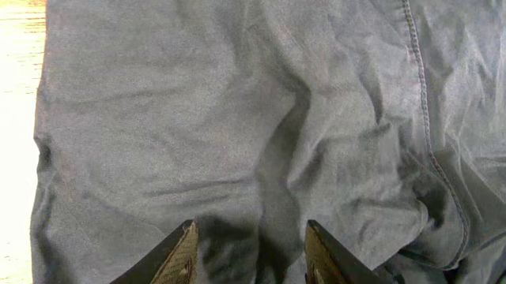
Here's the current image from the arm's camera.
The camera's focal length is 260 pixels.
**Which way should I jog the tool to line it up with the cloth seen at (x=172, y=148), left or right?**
left

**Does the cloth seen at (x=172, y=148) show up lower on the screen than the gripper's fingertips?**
no

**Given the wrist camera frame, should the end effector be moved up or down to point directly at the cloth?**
up

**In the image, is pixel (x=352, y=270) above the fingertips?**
no

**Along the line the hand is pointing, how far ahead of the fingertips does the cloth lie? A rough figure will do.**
4 cm

